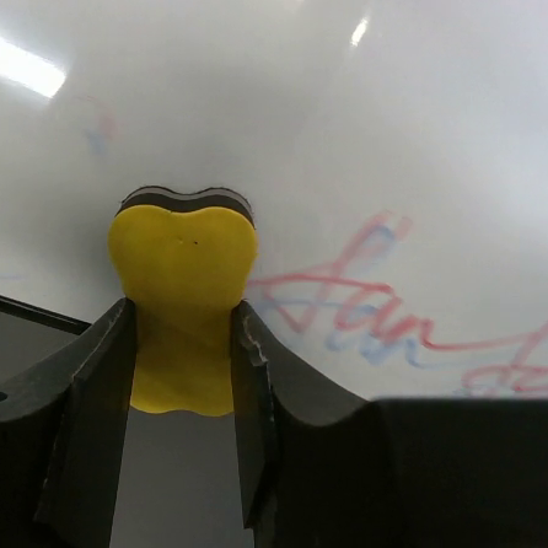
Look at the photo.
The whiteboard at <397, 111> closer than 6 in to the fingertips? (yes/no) yes
